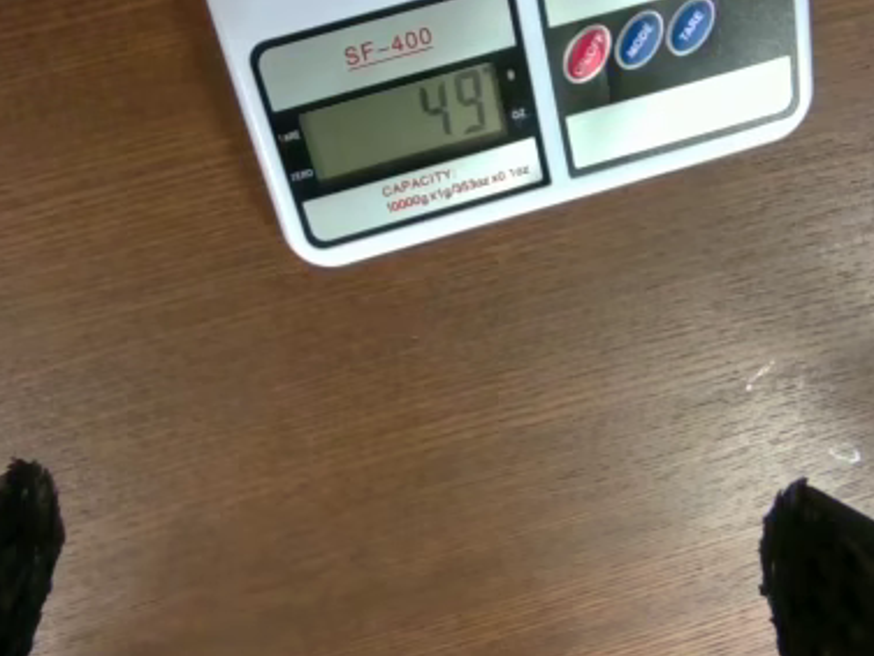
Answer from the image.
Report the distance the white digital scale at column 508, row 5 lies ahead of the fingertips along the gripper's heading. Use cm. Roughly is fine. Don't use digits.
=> thirteen centimetres
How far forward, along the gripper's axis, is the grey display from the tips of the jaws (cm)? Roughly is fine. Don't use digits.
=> twelve centimetres
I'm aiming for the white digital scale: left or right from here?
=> right
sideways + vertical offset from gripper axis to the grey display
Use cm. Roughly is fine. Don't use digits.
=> zero centimetres to the right / two centimetres up
